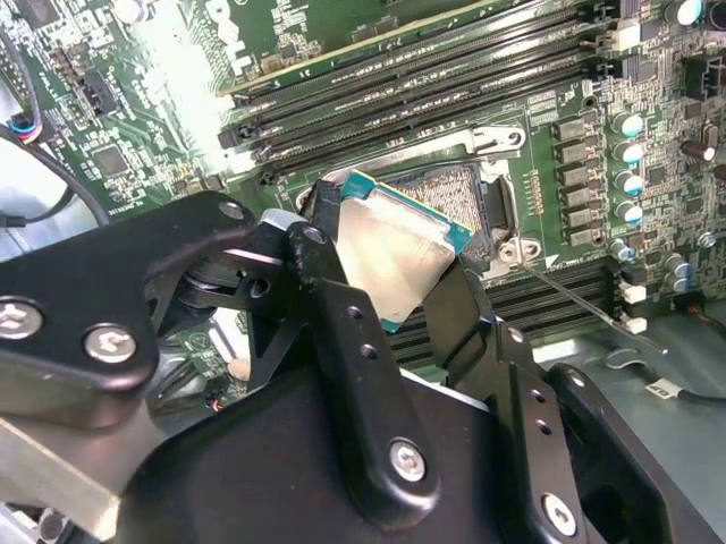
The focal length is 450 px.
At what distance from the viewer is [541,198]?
20.3 centimetres

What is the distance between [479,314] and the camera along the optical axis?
0.13 metres

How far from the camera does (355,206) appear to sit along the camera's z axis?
0.14 metres

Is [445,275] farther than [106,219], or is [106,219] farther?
[106,219]

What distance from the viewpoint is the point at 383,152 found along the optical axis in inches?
7.54

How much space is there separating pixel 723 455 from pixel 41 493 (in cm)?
22.2

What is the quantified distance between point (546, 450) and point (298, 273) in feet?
0.19

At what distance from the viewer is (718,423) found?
7.32 inches

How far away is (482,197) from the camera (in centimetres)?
19.9

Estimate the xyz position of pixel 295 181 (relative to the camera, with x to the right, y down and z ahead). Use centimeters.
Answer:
(-2.9, -3.9, 19.9)

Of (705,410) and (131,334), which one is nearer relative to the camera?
(131,334)

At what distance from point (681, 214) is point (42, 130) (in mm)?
286

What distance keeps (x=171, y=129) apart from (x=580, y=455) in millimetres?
185

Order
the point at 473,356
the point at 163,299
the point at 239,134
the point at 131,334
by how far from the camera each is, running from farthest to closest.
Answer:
the point at 239,134 > the point at 473,356 > the point at 163,299 > the point at 131,334

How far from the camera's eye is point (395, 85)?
176 mm

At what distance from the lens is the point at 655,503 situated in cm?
8.3

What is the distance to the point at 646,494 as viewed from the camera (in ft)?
0.28

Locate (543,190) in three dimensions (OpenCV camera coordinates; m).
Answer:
(0.082, -0.035, 0.201)

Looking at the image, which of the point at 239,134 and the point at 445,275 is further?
the point at 239,134

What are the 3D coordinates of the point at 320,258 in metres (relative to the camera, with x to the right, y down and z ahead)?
(-0.009, -0.003, 0.104)

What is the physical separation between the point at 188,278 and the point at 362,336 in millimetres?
43

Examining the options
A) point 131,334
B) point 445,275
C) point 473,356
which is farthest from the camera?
point 445,275

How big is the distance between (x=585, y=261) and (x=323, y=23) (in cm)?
16.2
